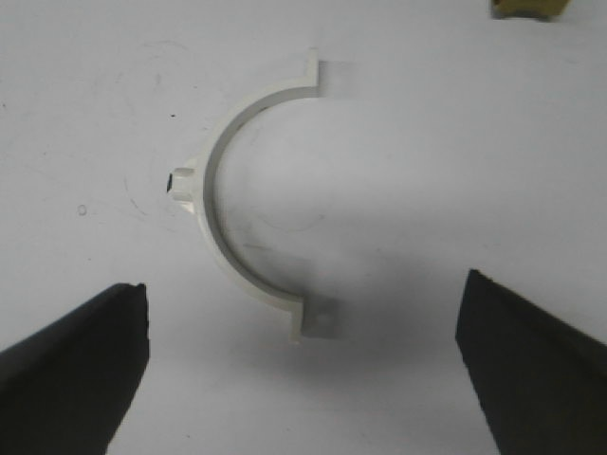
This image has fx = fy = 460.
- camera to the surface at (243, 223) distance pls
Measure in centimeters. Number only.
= 25.9
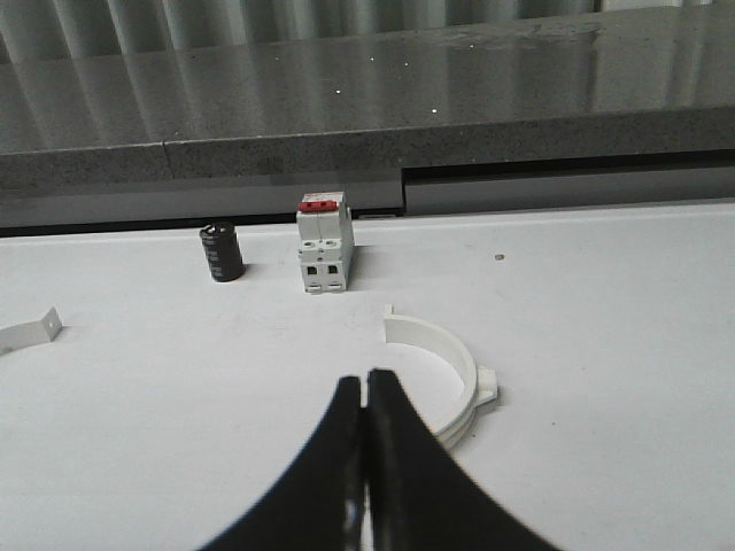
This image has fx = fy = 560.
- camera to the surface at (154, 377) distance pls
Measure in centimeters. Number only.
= 40.0
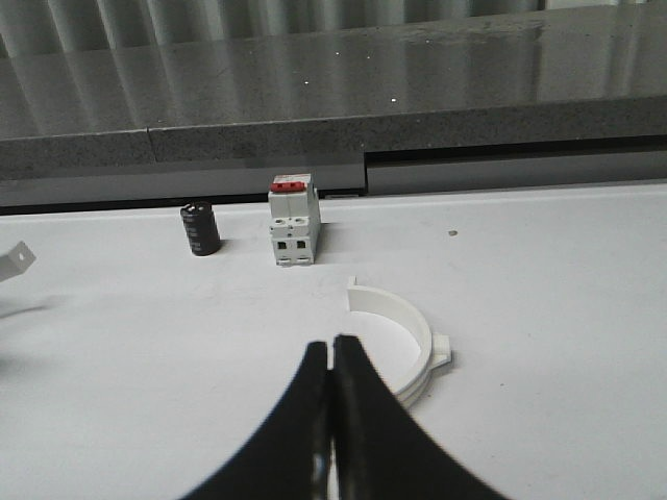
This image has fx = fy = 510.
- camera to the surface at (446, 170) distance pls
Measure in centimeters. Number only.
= 56.3
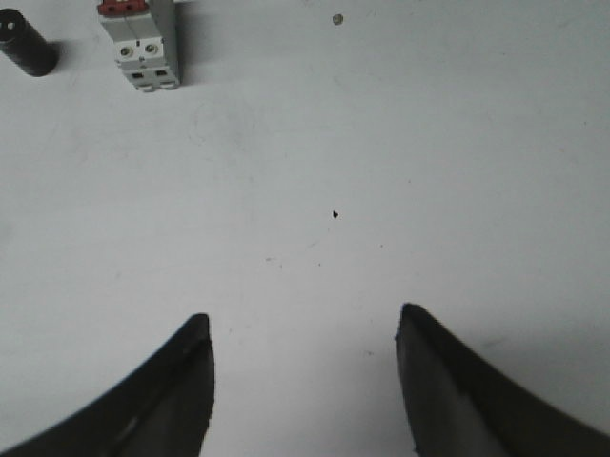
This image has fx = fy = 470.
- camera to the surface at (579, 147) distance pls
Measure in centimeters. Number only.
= 35.4
